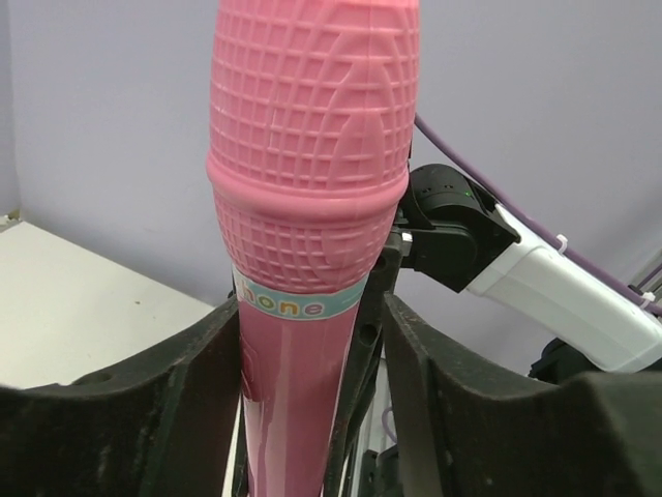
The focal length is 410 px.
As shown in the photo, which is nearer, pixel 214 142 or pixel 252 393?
pixel 214 142

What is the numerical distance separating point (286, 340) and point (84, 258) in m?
0.77

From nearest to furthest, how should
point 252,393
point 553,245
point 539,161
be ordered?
point 252,393 < point 553,245 < point 539,161

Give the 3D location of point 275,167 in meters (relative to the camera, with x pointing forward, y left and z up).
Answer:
(0.084, 0.012, 0.018)

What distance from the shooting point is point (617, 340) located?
0.31 meters

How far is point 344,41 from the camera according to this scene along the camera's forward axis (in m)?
0.07

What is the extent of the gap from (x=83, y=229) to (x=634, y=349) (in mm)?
871

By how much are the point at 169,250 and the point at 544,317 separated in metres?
0.67

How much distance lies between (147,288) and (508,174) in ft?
2.11

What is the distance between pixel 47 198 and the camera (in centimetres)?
75.9

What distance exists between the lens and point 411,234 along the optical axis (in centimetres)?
24.0

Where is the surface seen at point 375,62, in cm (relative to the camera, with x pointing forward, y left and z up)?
(7.6, -0.8, 3.6)

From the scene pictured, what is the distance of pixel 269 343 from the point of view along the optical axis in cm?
11.6

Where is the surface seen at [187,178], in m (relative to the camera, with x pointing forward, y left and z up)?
(0.687, 0.248, 0.127)

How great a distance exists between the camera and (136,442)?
62mm

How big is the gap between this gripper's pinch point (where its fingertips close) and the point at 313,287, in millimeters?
47

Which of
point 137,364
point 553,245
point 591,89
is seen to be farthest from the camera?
point 591,89

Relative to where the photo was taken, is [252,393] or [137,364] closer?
[137,364]

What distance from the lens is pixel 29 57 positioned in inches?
24.46

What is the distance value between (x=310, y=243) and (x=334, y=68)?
37mm

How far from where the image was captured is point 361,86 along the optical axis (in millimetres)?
77

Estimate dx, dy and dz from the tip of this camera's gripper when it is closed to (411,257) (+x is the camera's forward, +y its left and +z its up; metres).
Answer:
(0.103, -0.054, 0.016)

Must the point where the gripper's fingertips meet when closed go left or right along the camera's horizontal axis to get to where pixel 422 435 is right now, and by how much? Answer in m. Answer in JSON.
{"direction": "right", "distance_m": 0.024}

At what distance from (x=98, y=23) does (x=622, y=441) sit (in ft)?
2.44

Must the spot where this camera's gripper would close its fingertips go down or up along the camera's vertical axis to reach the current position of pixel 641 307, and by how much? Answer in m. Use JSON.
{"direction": "down", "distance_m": 0.024}

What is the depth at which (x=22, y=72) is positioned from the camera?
0.64 m

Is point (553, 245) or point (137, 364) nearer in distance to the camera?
point (137, 364)
